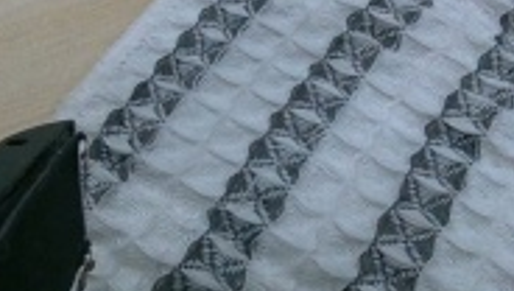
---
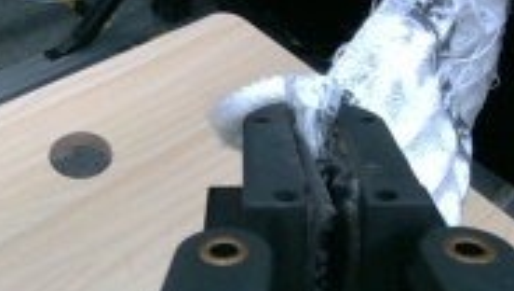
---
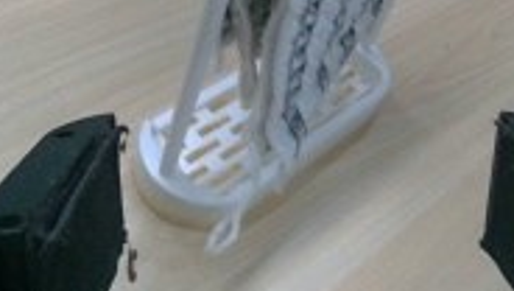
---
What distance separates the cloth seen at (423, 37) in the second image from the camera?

Approx. 13.4 centimetres

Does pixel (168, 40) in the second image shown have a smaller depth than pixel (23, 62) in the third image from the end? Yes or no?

No

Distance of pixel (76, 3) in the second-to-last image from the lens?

Approx. 162.7 centimetres

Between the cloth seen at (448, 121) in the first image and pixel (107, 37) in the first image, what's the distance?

Approx. 9.5 centimetres

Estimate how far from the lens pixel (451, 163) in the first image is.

Approx. 15.5 centimetres

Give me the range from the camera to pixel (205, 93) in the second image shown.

Approx. 56.8 centimetres

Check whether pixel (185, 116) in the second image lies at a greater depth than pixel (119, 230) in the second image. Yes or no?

Yes

